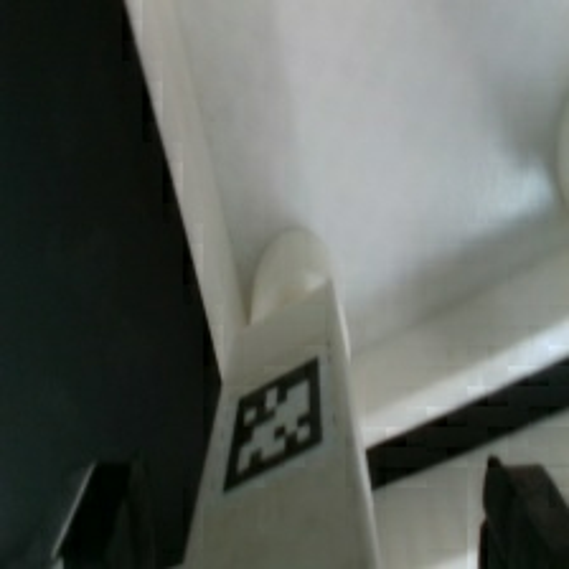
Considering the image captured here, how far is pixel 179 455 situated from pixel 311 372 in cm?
10.7

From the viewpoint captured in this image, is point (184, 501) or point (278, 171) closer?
point (278, 171)

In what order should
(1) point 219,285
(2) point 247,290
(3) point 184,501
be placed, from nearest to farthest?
(1) point 219,285 → (2) point 247,290 → (3) point 184,501

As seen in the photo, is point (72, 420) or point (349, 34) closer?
point (349, 34)

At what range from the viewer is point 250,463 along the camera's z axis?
7.4 cm

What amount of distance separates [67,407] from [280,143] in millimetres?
109

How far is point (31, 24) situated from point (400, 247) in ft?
0.447

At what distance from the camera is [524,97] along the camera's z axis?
140 mm

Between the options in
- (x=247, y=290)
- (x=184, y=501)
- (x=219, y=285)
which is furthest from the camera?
(x=184, y=501)

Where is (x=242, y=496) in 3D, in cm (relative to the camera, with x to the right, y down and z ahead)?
(-0.8, 2.1, 7.0)

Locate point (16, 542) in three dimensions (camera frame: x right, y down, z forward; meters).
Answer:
(-0.124, 0.067, 0.183)

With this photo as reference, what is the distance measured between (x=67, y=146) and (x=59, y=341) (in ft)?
0.150

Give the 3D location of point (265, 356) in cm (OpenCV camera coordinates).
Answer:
(-0.6, 1.0, 9.6)

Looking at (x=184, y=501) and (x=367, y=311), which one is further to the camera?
(x=184, y=501)

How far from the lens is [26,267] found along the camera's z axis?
15.5cm

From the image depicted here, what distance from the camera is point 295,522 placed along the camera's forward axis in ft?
0.201

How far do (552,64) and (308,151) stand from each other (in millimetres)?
85

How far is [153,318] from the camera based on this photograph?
160 millimetres

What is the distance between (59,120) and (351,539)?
13.6 cm

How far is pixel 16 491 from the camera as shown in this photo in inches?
6.96

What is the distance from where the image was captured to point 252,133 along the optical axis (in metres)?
0.141

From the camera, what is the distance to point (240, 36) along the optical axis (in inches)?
5.28

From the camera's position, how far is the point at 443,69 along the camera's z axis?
0.452 feet
